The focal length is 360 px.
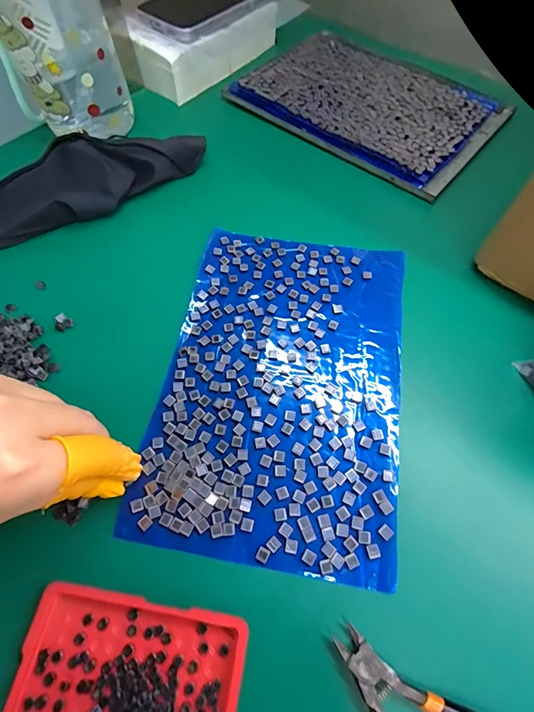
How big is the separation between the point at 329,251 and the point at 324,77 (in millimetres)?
235

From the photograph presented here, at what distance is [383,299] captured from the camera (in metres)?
0.26

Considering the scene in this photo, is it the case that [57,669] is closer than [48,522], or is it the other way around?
[57,669]

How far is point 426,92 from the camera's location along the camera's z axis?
0.37 metres

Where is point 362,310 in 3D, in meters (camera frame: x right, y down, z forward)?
(0.068, -0.033, 0.260)

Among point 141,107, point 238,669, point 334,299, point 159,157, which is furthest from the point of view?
point 141,107

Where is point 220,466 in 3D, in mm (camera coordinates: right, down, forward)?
(-27, 64, 208)

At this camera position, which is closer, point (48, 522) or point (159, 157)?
point (48, 522)

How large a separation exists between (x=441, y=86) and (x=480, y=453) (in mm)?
370

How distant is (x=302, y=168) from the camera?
1.308 feet

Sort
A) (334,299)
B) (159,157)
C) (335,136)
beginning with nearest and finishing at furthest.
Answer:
1. (334,299)
2. (159,157)
3. (335,136)

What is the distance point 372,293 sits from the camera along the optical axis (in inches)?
10.51

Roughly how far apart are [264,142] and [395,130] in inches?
5.34

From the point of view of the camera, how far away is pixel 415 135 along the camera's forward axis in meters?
0.34

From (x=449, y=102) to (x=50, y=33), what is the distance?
14.46 inches

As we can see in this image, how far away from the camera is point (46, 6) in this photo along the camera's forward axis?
10.50 inches

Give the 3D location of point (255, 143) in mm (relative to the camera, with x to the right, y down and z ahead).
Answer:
(-12, -232, 395)

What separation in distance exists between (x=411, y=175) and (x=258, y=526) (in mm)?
309

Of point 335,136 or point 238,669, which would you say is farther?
point 335,136

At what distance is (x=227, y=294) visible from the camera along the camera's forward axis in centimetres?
26.6

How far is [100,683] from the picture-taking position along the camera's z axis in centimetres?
16.4

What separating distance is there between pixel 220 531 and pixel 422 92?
0.45 meters

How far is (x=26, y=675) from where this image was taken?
16.3 cm
